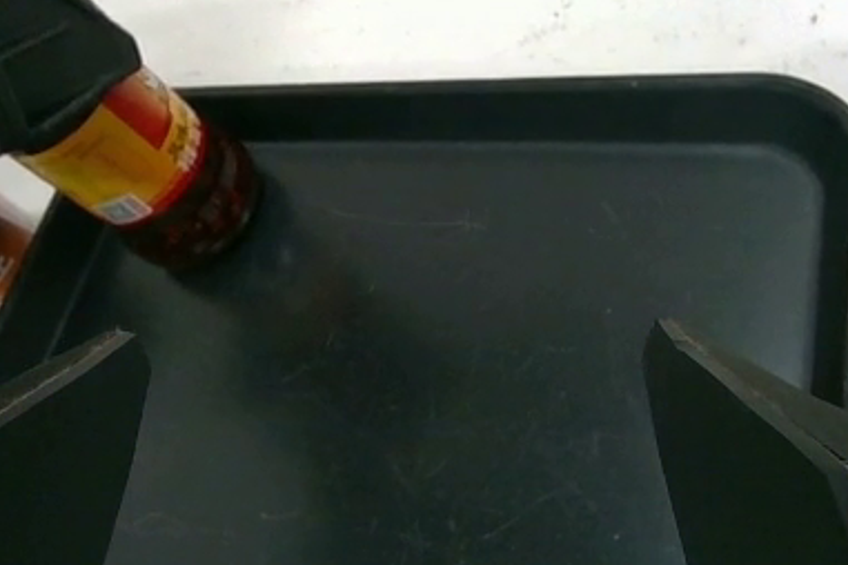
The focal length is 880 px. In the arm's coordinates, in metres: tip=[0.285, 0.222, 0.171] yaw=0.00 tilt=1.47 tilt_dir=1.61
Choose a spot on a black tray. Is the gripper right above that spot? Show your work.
Black tray: at (397, 537)
Going straight down, the gripper lands at: (601, 548)
Offset right in the picture ≈ -0.067 m
Offset up in the picture ≈ 0.011 m
Picture right, in the arm's axes = (cos(yaw), sin(yaw)) = (cos(0.00), sin(0.00)) = (1.000, 0.000)
Picture up, in the arm's axes = (-sin(yaw), cos(yaw)) = (0.000, 1.000)
Move = offset right * picture right + offset up * picture up = -0.067 * (1.000, 0.000) + 0.011 * (0.000, 1.000) = (-0.067, 0.011) m
New position = tip + move = (0.285, 0.222) + (-0.067, 0.011) = (0.218, 0.233) m
Distance to move = sqrt((-0.067)^2 + 0.011^2) = 0.068 m
Lined up (within 0.02 m)? 0.068 >= 0.02, so no
